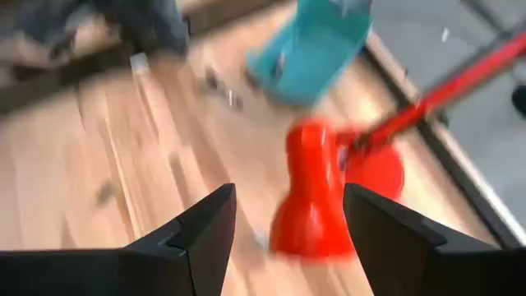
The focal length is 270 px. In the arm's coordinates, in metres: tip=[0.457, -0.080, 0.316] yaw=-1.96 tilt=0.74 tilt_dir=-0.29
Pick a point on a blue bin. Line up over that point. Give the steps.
Blue bin: at (300, 64)
Spot straight below the gripper: (292, 228)
Offset right in the image ≈ 0.026 m
Offset up in the image ≈ 0.316 m
Image right, in the arm's axes = (cos(yaw), sin(yaw)) = (cos(-1.96), sin(-1.96)) = (-0.379, -0.925)
Image up, in the arm's axes = (-sin(yaw), cos(yaw)) = (0.925, -0.379)
Move = offset right · image right + offset up · image up = 0.026 · (-0.379, -0.925) + 0.316 · (0.925, -0.379) = (0.282, -0.144) m
Goal = tip + move = (0.457, -0.080) + (0.282, -0.144) = (0.739, -0.224) m
Distance to move = √(0.282² + (-0.144)²) = 0.317 m
Lined up already (within 0.02 m)? 0.317 ≥ 0.02, so no
